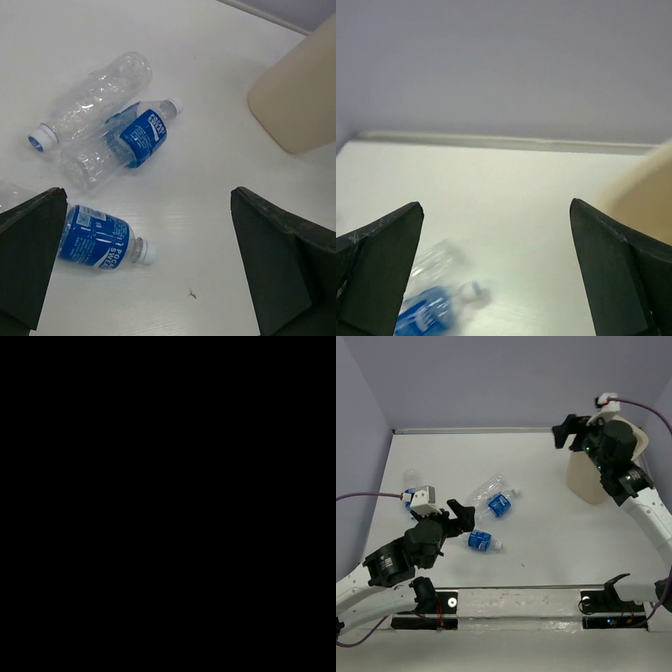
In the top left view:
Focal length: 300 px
Prompt: Give me the fingertip distance to the blue label near <94, 236>. I need it in metres. Return JSON.
Response: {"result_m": 0.197}

